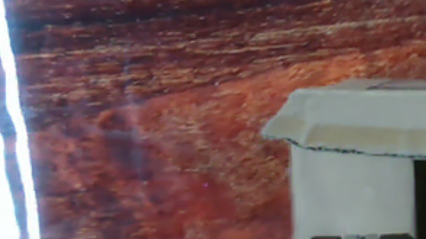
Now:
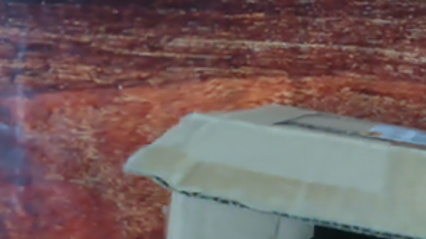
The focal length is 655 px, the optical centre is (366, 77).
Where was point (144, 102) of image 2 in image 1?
[239, 94]
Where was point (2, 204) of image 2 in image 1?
[130, 199]
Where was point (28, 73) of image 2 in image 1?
[135, 83]
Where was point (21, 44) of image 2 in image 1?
[125, 59]
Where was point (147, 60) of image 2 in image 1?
[236, 56]
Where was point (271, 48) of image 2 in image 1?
[341, 29]
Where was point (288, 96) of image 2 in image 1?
[363, 70]
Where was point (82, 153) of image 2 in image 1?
[193, 145]
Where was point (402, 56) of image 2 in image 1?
out of view
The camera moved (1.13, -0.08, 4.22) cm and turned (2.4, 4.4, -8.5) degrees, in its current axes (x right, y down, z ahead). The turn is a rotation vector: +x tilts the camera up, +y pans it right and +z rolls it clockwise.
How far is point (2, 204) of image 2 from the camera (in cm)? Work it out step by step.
In image 1: (130, 199)
Lens distortion: small
Corrected for the turn = (130, 199) rotated by (-2.4, -4.4, 8.5) degrees = (51, 190)
Shift in x = 51 − 2 = 49 px
Pixels from centre = 51 − 366 = -315 px
Depth = (focal length × move right − pixels from centre × move ahead) / shift = (655 × 1.13 − (-315) × 4.22) / 49 = (740.15 − (-1329.3)) / 49 = 2069.45 / 49 = 42.2 cm
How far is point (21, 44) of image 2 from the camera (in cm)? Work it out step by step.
In image 1: (125, 59)
Lens distortion: small
Corrected for the turn = (125, 59) rotated by (-2.4, -4.4, 8.5) degrees = (70, 46)
Shift in x = 70 − 21 = 49 px
Pixels from centre = 70 − 366 = -296 px
Depth = (focal length × move right − pixels from centre × move ahead) / shift = (655 × 1.13 − (-296) × 4.22) / 49 = (740.15 − (-1249.12)) / 49 = 1989.27 / 49 = 40.6 cm
